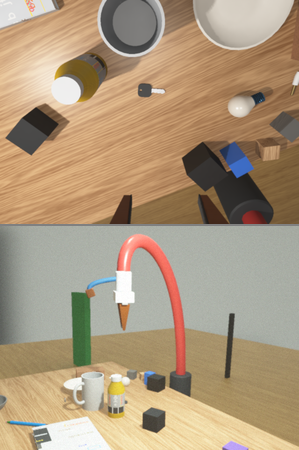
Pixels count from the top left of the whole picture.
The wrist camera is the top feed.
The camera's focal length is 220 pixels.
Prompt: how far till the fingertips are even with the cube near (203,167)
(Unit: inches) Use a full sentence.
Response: The forward distance from the fingertips along the gripper's pointing direction to the cube near (203,167) is 7.7 in.

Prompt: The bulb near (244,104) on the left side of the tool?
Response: No.

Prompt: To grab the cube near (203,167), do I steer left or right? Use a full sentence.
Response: For alignment with the cube near (203,167), the direction of travel is right.

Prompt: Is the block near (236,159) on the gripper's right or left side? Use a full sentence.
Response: The lateral correction needed for the block near (236,159) is to the right.

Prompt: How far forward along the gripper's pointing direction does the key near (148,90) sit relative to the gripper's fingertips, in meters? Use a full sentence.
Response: The forward distance from the fingertips along the gripper's pointing direction to the key near (148,90) is 0.239 m.

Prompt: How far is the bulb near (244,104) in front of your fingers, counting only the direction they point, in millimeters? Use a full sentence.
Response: The approach-axis offset between the TCP and the bulb near (244,104) is 212 mm.

